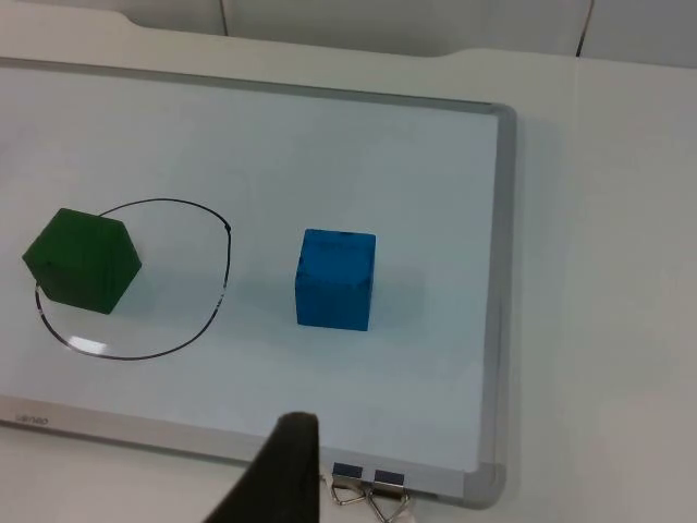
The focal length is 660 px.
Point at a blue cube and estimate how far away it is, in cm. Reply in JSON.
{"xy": [338, 260], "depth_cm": 44.4}
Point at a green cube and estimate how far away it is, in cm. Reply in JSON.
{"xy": [83, 262], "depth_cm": 44.8}
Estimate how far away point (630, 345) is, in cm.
46.7
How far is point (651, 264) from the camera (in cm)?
51.6
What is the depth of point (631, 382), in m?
0.447
